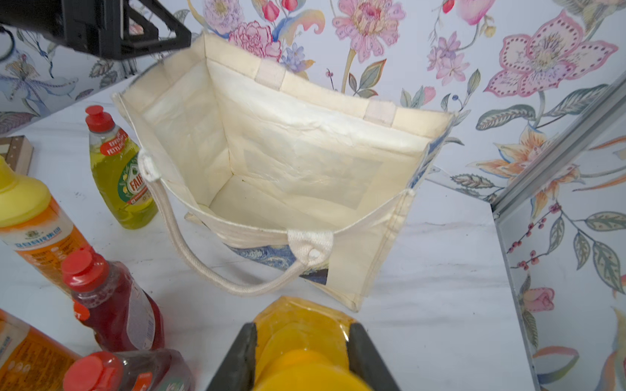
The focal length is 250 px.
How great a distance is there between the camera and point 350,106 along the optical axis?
31.6 cm

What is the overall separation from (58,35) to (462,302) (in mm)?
645

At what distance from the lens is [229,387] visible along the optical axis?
6.3 centimetres

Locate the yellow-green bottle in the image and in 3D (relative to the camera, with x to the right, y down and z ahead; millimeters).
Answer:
[121, 168], at (-293, -39, 369)

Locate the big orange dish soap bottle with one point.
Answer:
[299, 343]

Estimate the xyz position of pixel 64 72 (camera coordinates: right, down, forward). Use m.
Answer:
(-0.670, -0.310, 0.643)

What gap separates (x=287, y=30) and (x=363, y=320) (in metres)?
0.62

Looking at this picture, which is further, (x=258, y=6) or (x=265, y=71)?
(x=258, y=6)

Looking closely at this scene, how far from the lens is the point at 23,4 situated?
0.562ft

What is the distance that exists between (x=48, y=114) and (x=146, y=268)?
1.930 ft

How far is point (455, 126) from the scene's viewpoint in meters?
0.64

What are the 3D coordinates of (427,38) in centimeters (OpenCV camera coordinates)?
(24.3, -31.0, 54.7)

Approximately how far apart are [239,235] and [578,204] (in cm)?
65.5

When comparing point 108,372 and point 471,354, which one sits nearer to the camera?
point 108,372

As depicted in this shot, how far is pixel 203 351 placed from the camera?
347 mm

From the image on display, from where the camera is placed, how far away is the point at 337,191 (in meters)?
0.44

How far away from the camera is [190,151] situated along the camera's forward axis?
0.39m

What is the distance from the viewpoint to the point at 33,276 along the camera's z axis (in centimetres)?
35.9

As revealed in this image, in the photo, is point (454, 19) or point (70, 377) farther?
point (454, 19)
